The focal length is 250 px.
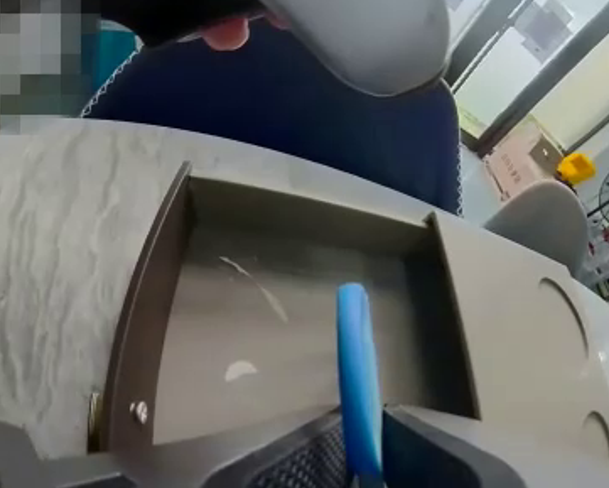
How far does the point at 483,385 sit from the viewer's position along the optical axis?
0.254 feet

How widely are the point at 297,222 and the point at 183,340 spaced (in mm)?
84

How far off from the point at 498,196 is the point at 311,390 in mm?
2547

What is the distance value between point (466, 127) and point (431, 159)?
8.586ft

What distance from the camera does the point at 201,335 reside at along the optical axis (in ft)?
0.39

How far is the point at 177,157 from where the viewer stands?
0.18 metres

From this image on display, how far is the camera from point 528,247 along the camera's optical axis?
1.197 feet

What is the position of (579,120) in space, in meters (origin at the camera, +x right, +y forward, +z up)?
(2.715, 1.583, 1.475)

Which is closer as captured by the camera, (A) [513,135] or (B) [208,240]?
(B) [208,240]

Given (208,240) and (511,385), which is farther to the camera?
(208,240)

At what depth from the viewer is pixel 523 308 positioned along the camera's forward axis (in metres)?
0.11

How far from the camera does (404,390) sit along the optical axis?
0.379ft

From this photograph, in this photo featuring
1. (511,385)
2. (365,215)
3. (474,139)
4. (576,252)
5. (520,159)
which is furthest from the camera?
(474,139)

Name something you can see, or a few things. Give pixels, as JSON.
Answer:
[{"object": "open tan container", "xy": [145, 311]}]

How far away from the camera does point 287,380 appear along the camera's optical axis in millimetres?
114

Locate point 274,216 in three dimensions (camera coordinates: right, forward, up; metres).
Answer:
(-0.017, 0.142, 0.015)

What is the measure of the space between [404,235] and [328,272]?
52mm

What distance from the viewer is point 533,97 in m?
1.60
